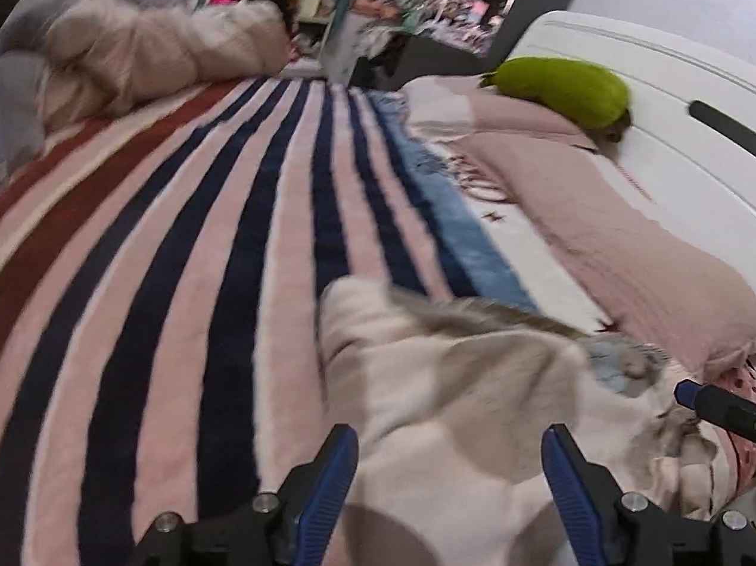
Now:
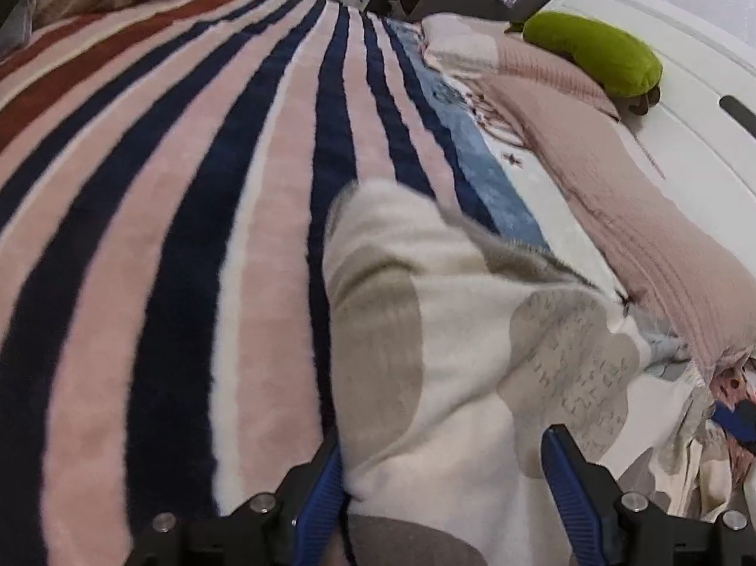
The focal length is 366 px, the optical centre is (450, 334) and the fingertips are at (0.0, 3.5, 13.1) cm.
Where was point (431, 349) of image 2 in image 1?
[373, 396]
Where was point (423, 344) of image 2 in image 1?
[366, 394]
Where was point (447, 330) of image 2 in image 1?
[386, 382]
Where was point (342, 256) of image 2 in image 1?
[325, 339]
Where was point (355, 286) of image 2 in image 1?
[333, 358]
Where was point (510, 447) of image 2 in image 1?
[463, 461]
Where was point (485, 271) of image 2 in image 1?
[422, 334]
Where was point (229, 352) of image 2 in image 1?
[264, 407]
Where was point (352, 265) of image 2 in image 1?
[330, 344]
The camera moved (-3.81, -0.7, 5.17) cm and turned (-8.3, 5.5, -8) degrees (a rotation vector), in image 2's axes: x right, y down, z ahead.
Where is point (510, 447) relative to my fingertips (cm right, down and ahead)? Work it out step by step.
Same point in image 1: (463, 461)
Lens distortion: small
With the camera's turn undone = (463, 461) rotated by (8.3, -5.5, 8) degrees = (414, 403)
Shift in x = 414 - 510 = -96 px
Pixels from centre = 414 - 450 = -36 px
Depth = (focal length * move right - pixels from centre * move ahead) / shift = (366 * (-3.81) - (-36) * 5.17) / (-96) = (-1394.46 - (-186.12)) / (-96) = -1208.34 / (-96) = 12.6 cm
Right of the camera: about 2.1 cm
Down from the camera: about 4.0 cm
From the fingertips = (right, down, depth) - fingertips = (2.1, 4.0, 12.6) - (0.0, 3.5, 13.1) = (2.1, 0.5, -0.5) cm
Between the fingers? maybe
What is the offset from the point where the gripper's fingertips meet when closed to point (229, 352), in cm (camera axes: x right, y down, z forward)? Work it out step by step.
Same point in image 1: (264, 407)
Lens distortion: too large to triangulate
Depth by eye: about 11.8 cm
Right of the camera: about -8.3 cm
Down from the camera: about 0.7 cm
From the fingertips = (right, down, depth) - fingertips = (-8.3, 0.7, 11.8) - (0.0, 3.5, 13.1) = (-8.3, -2.8, -1.3) cm
Between the fingers? no
